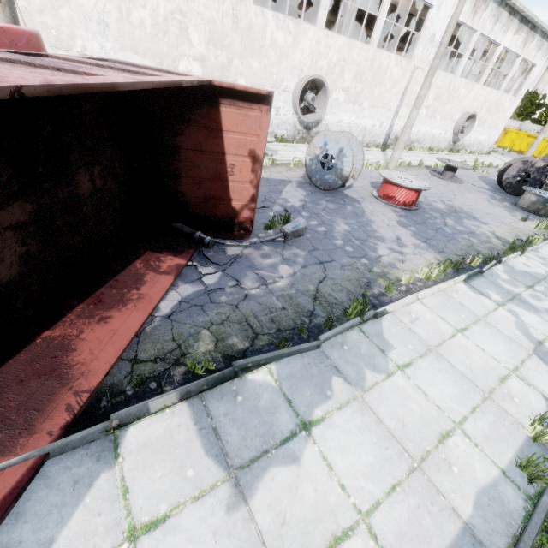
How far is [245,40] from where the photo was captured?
12336 mm

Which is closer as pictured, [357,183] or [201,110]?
[201,110]

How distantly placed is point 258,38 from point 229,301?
13587 millimetres

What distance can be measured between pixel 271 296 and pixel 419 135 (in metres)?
24.2

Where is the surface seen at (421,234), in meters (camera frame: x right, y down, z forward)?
(4.95, -1.34, 9.19)

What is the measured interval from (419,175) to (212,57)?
12.6 metres

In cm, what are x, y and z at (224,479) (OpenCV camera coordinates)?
(-52, 217, 290)

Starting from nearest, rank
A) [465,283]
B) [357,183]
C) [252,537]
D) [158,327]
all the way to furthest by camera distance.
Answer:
[252,537]
[158,327]
[465,283]
[357,183]

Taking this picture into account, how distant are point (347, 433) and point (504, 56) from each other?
39393 mm

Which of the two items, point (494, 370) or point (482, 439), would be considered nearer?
point (482, 439)

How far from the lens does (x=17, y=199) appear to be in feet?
10.6

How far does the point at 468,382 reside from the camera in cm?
455

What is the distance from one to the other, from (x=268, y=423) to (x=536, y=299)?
26.1 feet

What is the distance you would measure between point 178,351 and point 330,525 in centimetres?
271

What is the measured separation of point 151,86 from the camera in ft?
9.73

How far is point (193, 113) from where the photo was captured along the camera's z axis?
5.04 meters

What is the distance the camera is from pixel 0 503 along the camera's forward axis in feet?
7.79

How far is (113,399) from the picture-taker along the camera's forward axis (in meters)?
3.33

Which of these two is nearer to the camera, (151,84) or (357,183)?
(151,84)

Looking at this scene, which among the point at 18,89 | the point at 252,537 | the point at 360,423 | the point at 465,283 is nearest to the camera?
the point at 18,89

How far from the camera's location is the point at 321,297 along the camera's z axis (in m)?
5.59

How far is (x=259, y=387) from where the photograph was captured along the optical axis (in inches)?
149

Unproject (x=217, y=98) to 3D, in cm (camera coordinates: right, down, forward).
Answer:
(-104, -321, 500)
